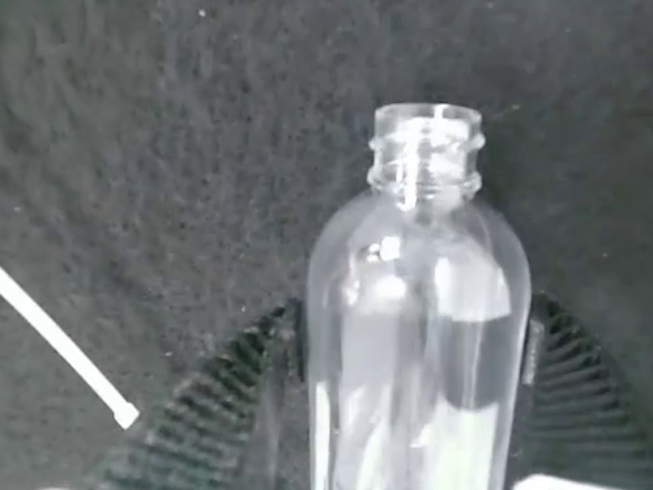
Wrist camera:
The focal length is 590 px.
In this image, the depth of pixel <64, 9> is roughly 11.2 cm.
In this image, the depth of pixel <41, 178> is roughly 12.6 cm.
In this image, the depth of pixel <156, 81> is roughly 11.7 cm.
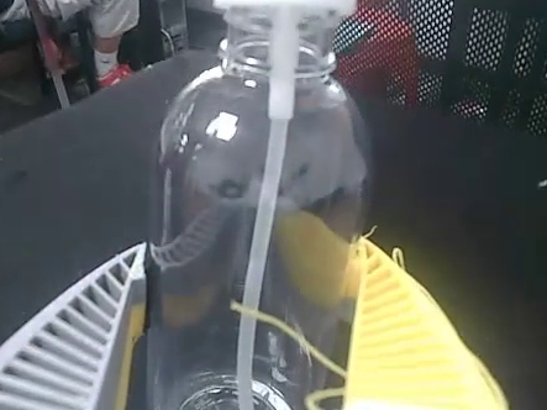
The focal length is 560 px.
In this image, the depth of pixel <453, 308> is roughly 28.9 cm.
In this image, the depth of pixel <320, 112> is roughly 10.1 cm.
In this image, the depth of pixel <495, 219> is roughly 34.4 cm.
